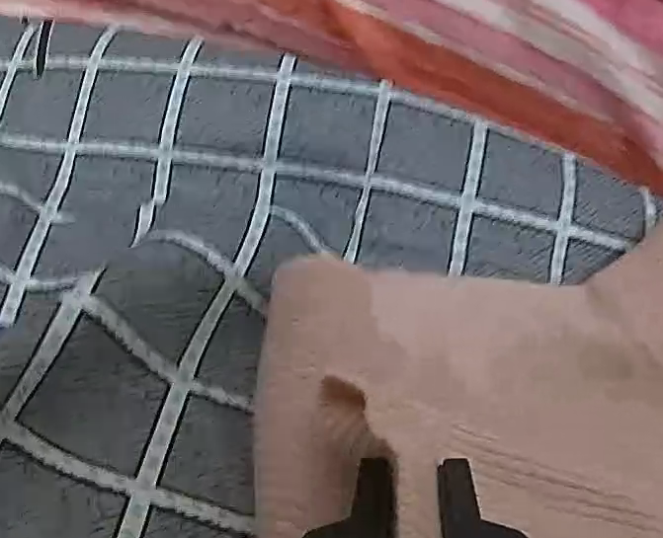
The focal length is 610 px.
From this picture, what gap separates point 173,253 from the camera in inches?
7.03

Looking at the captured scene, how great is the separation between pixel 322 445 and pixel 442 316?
0.308ft

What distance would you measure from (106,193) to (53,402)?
11.0 cm

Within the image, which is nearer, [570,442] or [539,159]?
[570,442]

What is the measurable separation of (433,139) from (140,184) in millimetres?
120

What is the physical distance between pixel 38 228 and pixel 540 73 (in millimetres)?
234

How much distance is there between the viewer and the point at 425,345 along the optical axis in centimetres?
20.0

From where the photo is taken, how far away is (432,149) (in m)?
0.243

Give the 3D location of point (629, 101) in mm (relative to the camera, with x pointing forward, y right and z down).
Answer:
(267, 145, -87)

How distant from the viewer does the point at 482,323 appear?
211mm

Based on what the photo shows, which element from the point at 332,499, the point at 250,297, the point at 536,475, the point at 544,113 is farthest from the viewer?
the point at 544,113

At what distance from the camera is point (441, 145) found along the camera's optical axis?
0.798 feet

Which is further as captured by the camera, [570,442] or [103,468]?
[570,442]

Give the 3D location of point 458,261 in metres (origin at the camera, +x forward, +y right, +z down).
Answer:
(0.236, 0.050, -0.003)

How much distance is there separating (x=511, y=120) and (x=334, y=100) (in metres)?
0.101

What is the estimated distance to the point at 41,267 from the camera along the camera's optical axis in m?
0.193

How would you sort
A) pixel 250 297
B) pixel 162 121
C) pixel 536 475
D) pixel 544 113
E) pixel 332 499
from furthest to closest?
1. pixel 544 113
2. pixel 162 121
3. pixel 250 297
4. pixel 536 475
5. pixel 332 499

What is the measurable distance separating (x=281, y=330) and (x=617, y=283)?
14.2cm

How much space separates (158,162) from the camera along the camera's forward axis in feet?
0.775

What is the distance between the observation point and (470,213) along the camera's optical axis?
9.42 inches

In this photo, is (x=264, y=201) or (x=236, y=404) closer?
(x=236, y=404)

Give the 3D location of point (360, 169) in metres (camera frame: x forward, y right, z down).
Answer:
(0.243, 0.011, -0.040)

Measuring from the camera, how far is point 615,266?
0.748 feet
